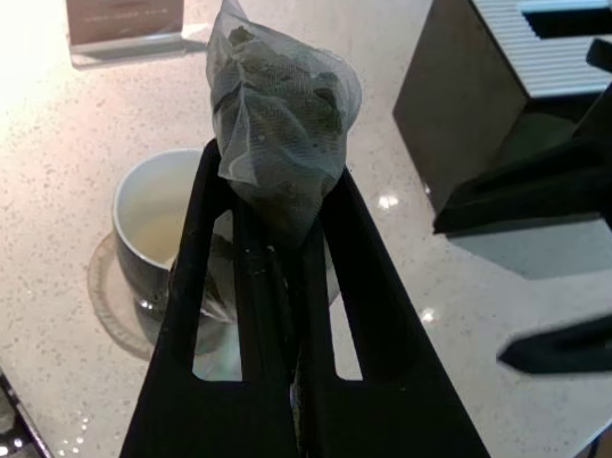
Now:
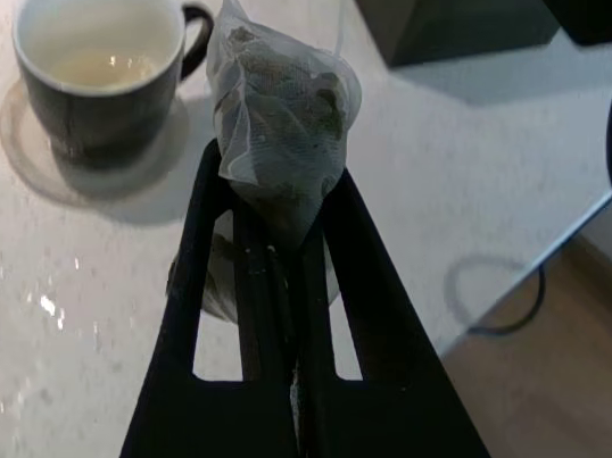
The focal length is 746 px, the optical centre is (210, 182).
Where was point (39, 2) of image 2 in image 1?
[134, 178]
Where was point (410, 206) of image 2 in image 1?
[466, 376]
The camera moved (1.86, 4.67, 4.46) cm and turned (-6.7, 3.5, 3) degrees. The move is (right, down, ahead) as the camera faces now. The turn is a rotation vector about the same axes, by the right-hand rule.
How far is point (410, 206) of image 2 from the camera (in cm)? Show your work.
Match in image 1: (466, 376)
Lens distortion: small
Without the rotation = (466, 376) rotated by (6.7, -3.5, -3) degrees = (418, 271)
Disparity in y = 271 - 206 = 65 px
Pixels from centre = 271 - 182 = 89 px
Depth = (focal length × move down - pixels from centre × move ahead) / disparity = (746 × 4.67 - 89 × 4.46) / 65 = (3483.82 - 396.94) / 65 = 3086.88 / 65 = 47.5 cm
